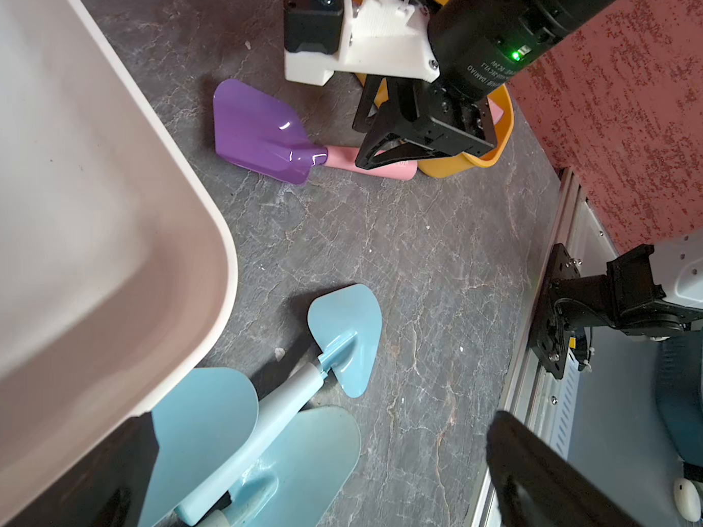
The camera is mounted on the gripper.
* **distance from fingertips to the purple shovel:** 21.9 cm
